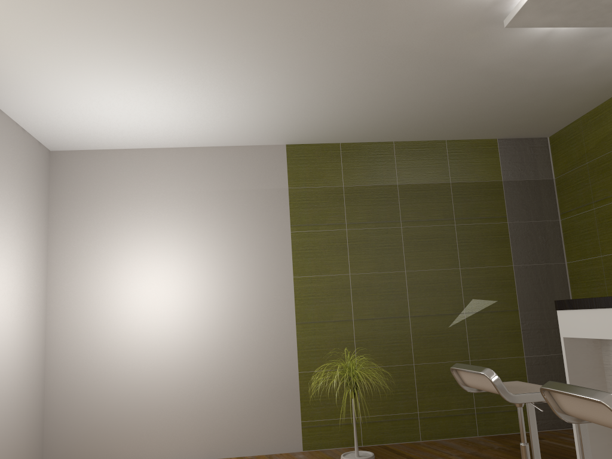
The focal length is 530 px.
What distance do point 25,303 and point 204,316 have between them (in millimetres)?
1410

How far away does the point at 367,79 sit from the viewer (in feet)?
12.2

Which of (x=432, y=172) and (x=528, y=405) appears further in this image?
(x=432, y=172)

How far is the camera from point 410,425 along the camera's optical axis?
4664 mm

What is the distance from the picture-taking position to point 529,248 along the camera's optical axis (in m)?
5.04

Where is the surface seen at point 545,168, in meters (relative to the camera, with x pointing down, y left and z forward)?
(-0.60, -2.35, 5.20)

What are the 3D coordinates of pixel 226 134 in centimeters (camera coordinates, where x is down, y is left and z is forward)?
(-84, 69, 464)

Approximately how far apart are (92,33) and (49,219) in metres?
2.28

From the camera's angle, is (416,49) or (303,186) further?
(303,186)

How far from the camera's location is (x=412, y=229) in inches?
196

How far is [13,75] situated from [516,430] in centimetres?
485

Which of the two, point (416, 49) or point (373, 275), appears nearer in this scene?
point (416, 49)

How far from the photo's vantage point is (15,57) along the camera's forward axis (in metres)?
3.16

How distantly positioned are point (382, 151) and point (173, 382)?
9.28 ft

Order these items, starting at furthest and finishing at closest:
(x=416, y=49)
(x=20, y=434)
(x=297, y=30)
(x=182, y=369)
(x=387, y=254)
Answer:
(x=387, y=254), (x=182, y=369), (x=20, y=434), (x=416, y=49), (x=297, y=30)

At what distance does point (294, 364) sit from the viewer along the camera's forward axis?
4.67 m

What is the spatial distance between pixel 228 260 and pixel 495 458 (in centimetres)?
268

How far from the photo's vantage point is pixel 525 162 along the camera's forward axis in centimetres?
519

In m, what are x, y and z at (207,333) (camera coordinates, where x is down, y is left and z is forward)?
(0.91, 0.87, 4.64)

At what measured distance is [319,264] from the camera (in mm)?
4836

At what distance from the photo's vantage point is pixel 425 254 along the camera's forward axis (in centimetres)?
494

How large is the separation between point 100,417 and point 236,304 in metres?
1.46

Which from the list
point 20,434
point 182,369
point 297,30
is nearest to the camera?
point 297,30
